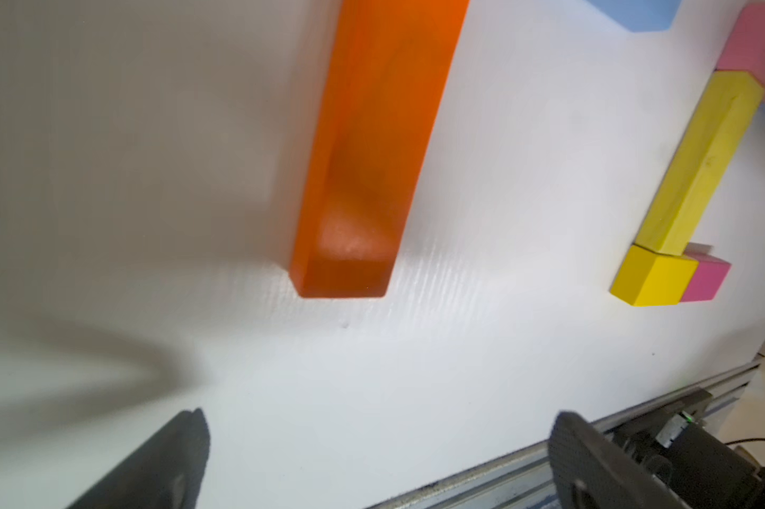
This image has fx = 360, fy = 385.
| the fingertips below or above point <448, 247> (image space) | Below |
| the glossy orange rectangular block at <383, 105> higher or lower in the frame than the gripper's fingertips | Higher |
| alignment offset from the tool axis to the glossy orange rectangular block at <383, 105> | Right: 0.1 cm; up: 7.4 cm |
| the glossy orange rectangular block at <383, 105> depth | 9.0 cm |
